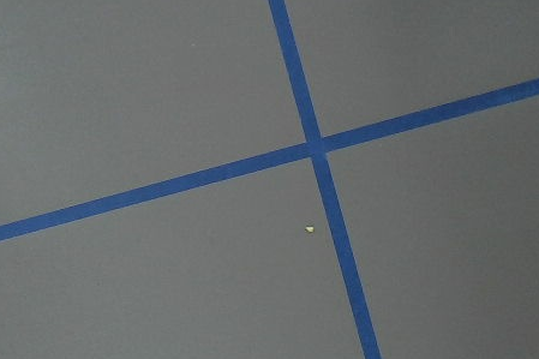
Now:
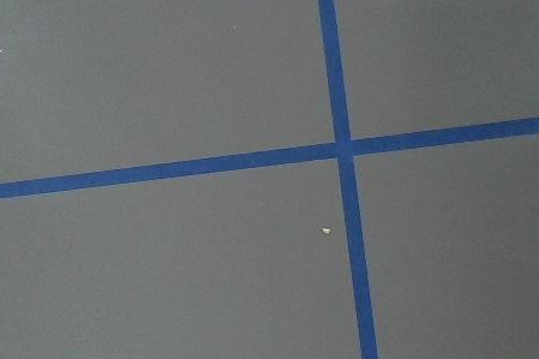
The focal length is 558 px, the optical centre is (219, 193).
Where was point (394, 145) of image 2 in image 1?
[363, 137]
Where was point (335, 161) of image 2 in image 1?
[309, 160]
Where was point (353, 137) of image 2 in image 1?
[323, 134]
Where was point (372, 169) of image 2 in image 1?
[346, 163]
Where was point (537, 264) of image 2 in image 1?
[519, 232]
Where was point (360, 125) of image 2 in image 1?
[328, 122]
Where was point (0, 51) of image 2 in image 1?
out of view
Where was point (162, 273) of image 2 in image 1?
[158, 292]
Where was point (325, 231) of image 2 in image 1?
[309, 229]
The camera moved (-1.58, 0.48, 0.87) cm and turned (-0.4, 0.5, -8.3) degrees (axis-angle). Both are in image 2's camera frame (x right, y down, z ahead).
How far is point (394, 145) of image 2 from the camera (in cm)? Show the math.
Same point in image 1: (363, 137)
Lens distortion: small
Corrected for the turn = (363, 137) rotated by (0.4, -0.5, 8.3) degrees = (365, 154)
Disparity in x = 365 - 394 = -29 px
Pixels from centre = 365 - 219 = 146 px
Depth = (focal length * move right - pixels from centre * move ahead) / disparity = (558 * (-1.58) - 146 * 0.87) / (-29) = (-881.64 - 127.02) / (-29) = -1008.66 / (-29) = 34.8 cm
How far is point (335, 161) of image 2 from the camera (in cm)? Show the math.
Same point in image 1: (309, 160)
Lens distortion: small
Corrected for the turn = (309, 160) rotated by (0.4, -0.5, 8.3) degrees = (308, 169)
Disparity in x = 308 - 335 = -27 px
Pixels from centre = 308 - 219 = 89 px
Depth = (focal length * move right - pixels from centre * move ahead) / disparity = (558 * (-1.58) - 89 * 0.87) / (-27) = (-881.64 - 77.43) / (-27) = -959.07 / (-27) = 35.5 cm
